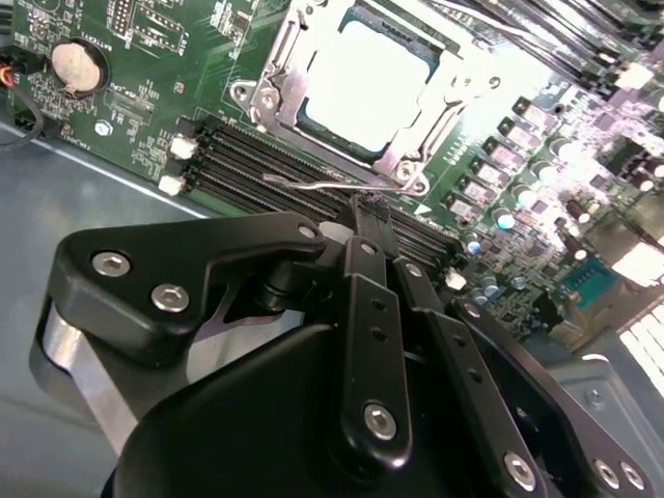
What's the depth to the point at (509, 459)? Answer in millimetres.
67 mm
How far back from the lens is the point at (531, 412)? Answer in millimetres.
95 mm
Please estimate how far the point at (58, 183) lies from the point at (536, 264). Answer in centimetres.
24.0 cm
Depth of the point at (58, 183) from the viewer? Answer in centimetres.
17.9 cm
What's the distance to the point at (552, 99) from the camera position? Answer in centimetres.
17.6 cm
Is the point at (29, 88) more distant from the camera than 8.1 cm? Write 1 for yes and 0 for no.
1
